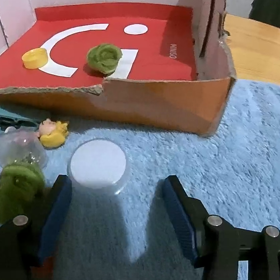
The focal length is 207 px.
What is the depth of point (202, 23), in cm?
21.4
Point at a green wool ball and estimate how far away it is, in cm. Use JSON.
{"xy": [18, 191], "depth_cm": 10.3}
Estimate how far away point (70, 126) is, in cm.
15.9
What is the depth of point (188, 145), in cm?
14.1
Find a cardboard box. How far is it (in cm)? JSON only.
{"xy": [151, 101], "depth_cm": 11.9}
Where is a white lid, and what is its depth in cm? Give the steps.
Position in the image: (98, 165)
Endpoints: (71, 157), (127, 172)
Apparent size = sqrt((127 - 71)^2 + (172 - 157)^2) = 58 px
Actual size: about 3.7 cm
Distance from the camera = focal length * actual size / apparent size = 207 * 3.7 / 58 = 13.2 cm
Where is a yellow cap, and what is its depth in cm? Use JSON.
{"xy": [34, 58], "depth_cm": 20.9}
